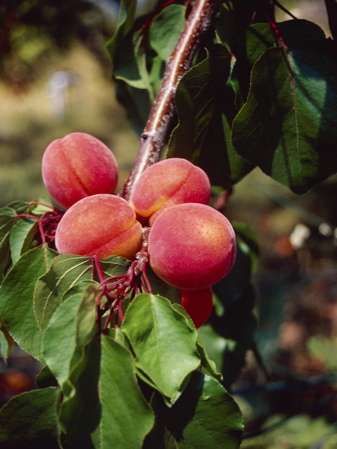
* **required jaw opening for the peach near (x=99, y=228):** 5.0 cm
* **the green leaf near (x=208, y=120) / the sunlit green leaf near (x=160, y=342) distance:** 17.0 cm
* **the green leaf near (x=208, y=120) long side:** 9.1 cm
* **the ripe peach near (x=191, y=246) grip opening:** 4.9 cm
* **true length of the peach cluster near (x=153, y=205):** 13.1 cm
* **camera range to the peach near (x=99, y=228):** 37.0 cm
